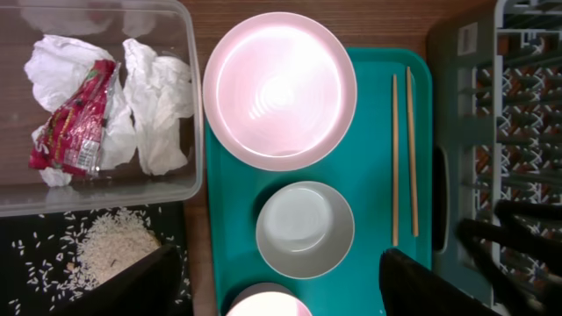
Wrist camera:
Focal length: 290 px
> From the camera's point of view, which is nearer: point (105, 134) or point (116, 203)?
Point (116, 203)
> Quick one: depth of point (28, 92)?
33.0 cm
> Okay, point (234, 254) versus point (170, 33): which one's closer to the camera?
Point (170, 33)
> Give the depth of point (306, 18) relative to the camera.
33.7 cm
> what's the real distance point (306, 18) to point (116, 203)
28.7 cm
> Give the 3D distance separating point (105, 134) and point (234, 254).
21.4 cm
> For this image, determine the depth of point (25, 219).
33.5 cm
